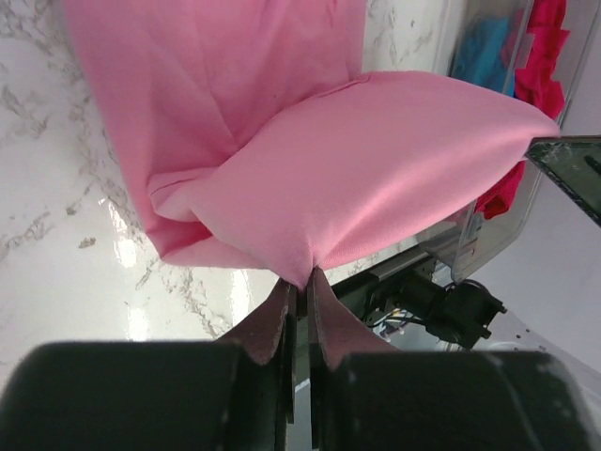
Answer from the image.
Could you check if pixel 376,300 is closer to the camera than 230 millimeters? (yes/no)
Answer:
no
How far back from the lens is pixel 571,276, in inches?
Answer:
Its depth is about 28.0 inches.
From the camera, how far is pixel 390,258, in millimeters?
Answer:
Pixel 390,258 sits about 576 millimeters away.
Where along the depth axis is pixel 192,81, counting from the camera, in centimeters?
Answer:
Close to 25.1 centimeters.
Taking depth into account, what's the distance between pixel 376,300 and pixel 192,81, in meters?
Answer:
Around 0.423 meters.
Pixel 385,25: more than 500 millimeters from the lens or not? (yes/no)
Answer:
no
